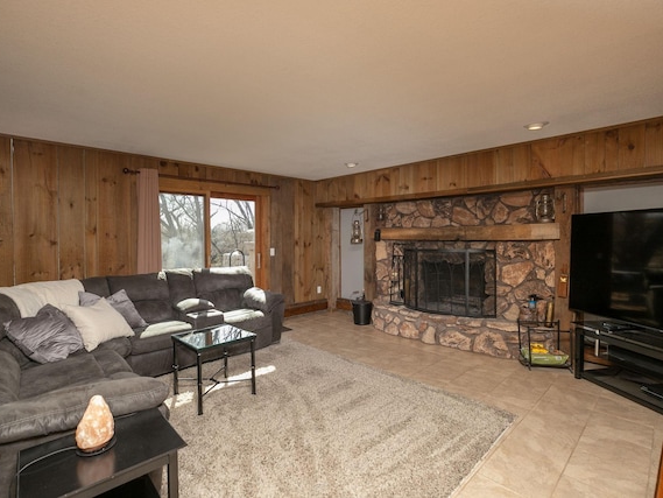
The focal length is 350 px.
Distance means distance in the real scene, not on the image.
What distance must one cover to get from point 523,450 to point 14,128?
4.97 meters

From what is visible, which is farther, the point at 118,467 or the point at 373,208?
the point at 373,208

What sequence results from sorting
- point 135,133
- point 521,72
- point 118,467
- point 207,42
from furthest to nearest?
point 135,133, point 521,72, point 207,42, point 118,467

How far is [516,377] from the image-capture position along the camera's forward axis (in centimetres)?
346

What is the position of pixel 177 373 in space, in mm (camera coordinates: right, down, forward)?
(-1441, 1166, 3221)

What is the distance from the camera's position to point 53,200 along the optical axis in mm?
3730

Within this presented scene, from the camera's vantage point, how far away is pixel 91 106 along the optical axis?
269 centimetres

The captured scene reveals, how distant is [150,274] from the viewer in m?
4.07

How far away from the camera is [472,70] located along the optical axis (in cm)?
221

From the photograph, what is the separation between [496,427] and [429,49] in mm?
2510

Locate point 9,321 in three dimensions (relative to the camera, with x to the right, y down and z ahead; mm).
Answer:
(-2402, 540, 2522)

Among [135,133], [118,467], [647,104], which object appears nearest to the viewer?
[118,467]

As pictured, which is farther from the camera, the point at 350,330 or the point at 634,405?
the point at 350,330

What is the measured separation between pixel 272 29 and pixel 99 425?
193 centimetres

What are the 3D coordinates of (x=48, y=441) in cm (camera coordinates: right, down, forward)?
(-119, 81, 143)

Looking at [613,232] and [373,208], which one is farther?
[373,208]

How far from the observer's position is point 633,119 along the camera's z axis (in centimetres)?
315

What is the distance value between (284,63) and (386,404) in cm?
257

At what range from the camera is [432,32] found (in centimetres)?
178

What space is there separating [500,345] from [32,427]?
4.15m

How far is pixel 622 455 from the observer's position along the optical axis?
88.6 inches

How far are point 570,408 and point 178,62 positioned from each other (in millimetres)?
3729

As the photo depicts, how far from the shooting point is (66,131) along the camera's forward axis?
130 inches
